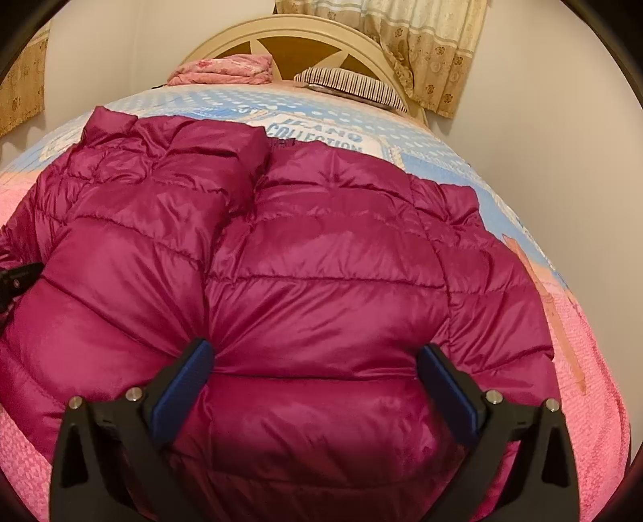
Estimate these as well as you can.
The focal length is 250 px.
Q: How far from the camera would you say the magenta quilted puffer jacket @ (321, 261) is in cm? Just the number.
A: 12.3
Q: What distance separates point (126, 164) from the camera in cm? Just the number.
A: 14.1
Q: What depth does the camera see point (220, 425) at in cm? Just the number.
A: 8.6
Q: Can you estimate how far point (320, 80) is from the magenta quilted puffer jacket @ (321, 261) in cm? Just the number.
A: 138.9
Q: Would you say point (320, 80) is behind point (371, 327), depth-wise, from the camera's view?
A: Yep.
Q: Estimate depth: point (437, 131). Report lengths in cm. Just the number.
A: 143.9
